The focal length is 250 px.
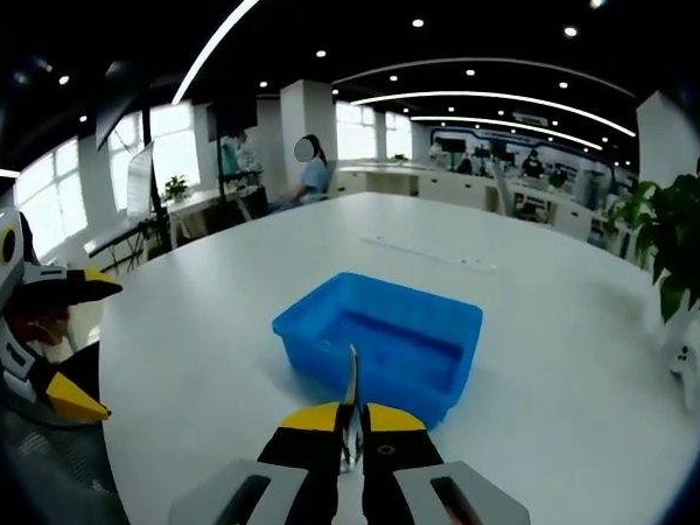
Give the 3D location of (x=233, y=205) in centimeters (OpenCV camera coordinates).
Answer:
(-109.4, -55.3, 211.8)

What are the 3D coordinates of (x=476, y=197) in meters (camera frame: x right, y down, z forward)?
(1.292, -0.689, 2.242)

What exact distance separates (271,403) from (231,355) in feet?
0.280

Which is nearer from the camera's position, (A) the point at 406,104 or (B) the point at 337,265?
(B) the point at 337,265

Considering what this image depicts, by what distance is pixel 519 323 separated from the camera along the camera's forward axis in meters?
0.262

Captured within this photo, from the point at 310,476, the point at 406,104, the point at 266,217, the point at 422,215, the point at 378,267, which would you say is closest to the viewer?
the point at 310,476

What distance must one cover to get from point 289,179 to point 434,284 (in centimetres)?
418.9

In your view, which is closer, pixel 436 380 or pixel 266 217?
pixel 436 380

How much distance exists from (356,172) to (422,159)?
3.191 m

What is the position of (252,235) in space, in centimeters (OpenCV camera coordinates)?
(-27.1, -8.0, 65.0)

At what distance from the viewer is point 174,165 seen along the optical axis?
10.058 feet

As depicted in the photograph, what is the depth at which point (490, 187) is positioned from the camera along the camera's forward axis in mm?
2201

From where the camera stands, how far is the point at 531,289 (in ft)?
1.094

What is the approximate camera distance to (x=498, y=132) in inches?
162.38

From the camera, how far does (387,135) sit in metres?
5.270

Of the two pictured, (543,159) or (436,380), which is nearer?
(436,380)

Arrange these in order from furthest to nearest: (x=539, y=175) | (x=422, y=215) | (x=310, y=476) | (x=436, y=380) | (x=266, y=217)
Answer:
(x=539, y=175)
(x=266, y=217)
(x=422, y=215)
(x=436, y=380)
(x=310, y=476)

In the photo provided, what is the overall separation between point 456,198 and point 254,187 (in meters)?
2.041

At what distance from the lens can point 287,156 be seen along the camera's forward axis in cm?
393.0

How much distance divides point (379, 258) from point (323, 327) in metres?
0.222

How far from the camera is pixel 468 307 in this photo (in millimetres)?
219

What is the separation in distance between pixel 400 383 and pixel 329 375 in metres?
0.071

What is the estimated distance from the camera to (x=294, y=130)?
3586mm
